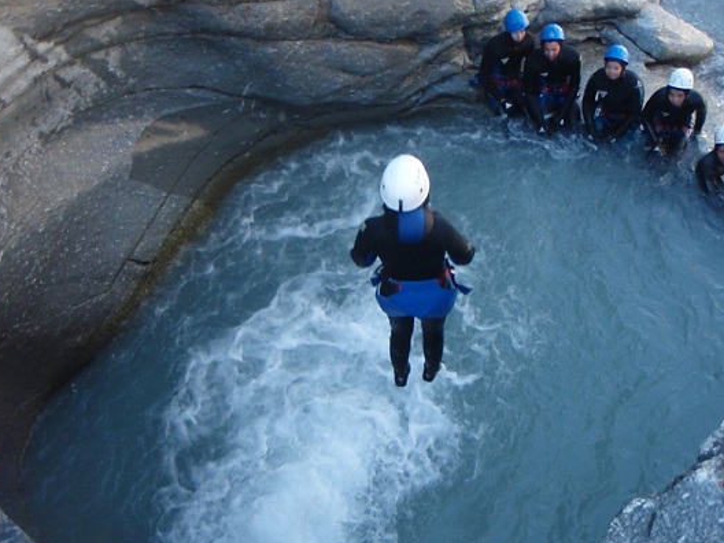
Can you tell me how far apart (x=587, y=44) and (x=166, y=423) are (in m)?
5.31

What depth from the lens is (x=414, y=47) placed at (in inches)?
286

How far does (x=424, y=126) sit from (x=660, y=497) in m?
4.94

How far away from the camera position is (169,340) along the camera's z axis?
256 inches

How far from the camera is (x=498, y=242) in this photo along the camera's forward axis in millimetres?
6791

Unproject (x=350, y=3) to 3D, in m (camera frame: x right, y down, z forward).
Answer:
(-0.10, -2.26, 6.79)

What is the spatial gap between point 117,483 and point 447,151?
4.09 meters

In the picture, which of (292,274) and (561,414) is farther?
(292,274)

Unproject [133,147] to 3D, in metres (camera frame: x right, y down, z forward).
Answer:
(-1.87, -1.02, 6.63)

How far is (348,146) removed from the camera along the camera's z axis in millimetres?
7662

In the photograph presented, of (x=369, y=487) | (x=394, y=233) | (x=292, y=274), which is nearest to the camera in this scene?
(x=394, y=233)

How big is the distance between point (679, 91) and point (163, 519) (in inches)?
207

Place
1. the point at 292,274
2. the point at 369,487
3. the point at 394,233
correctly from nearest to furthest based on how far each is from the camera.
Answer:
the point at 394,233 < the point at 369,487 < the point at 292,274

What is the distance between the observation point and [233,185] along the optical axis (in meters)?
7.43

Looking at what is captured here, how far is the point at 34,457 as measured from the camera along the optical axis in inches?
235

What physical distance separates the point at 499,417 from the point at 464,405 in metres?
0.28

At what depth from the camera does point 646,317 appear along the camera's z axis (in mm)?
6157

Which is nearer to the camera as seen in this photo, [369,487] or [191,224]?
[369,487]

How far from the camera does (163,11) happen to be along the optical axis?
6.33 meters

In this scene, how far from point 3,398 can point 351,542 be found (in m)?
2.76

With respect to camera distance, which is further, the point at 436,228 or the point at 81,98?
the point at 81,98

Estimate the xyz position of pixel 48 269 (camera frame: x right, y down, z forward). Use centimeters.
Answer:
(-240, -1, 619)

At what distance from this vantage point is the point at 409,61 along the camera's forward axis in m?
7.30
